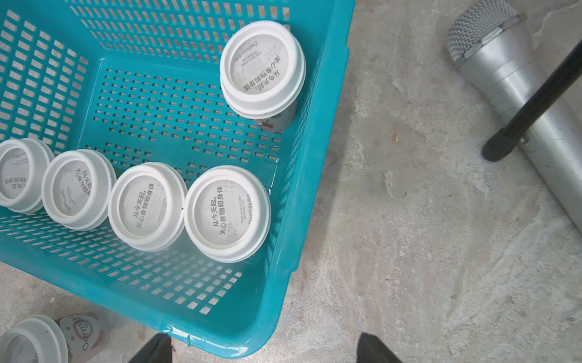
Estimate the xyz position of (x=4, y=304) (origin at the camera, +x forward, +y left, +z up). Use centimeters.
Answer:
(28.9, 39.4, -15.6)

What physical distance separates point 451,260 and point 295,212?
0.563 ft

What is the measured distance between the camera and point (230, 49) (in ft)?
0.697

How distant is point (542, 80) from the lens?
22.7 centimetres

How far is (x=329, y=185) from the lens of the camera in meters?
0.266

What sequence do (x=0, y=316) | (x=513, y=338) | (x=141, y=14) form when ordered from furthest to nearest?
(x=0, y=316) → (x=141, y=14) → (x=513, y=338)

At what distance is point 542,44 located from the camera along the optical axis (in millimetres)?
266

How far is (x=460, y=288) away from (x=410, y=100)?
17.2 centimetres

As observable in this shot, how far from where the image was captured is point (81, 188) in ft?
0.716

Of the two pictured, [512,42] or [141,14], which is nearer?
[512,42]

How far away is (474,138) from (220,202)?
0.242 metres

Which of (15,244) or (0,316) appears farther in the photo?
(0,316)

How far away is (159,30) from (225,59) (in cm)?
11.9

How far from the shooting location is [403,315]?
9.35 inches

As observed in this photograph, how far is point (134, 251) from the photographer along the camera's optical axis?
0.759 ft

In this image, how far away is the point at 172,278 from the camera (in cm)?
20.4

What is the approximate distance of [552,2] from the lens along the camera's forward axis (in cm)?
27.2

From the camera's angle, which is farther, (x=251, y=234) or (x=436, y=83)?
(x=436, y=83)

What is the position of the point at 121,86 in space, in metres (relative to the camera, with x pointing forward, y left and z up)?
(0.318, 0.227, 0.118)

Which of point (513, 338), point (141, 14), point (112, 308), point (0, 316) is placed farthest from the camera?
point (0, 316)

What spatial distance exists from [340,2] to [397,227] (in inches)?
7.21

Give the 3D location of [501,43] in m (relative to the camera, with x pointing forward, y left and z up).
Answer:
(0.225, -0.163, 0.100)

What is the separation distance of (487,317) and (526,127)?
5.95 inches
